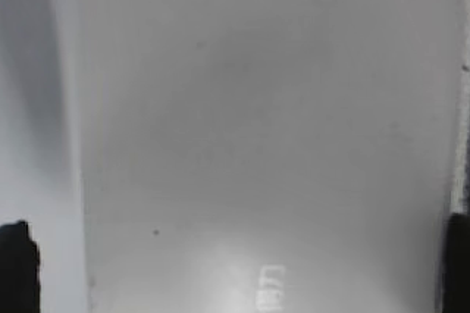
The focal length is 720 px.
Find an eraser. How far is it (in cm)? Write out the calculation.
Location: (260, 113)
Opposite edges: (84, 207), (448, 207)
Apparent size = 448 − 84 = 364 px
Actual size ≈ 6.4 cm
Distance = focal length × actual size ÷ apparent size = 720 × 6.4 ÷ 364 = 12.7 cm
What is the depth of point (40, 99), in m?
0.154
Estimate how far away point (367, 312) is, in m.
0.132
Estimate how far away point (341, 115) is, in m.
0.122
